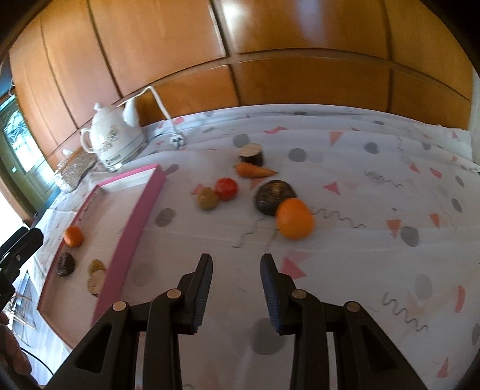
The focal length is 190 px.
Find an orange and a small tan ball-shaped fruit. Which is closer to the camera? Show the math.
Orange: pixel (295, 222), depth ≈ 15.8 cm
Small tan ball-shaped fruit: pixel (207, 199), depth ≈ 22.2 cm
Depths: 15.8 < 22.2
Answer: orange
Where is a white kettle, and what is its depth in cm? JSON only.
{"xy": [117, 140], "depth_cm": 37.7}
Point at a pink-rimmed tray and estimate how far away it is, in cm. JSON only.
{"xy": [112, 217], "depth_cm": 26.7}
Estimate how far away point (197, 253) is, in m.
0.191
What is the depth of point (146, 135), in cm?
49.2
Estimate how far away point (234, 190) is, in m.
0.228
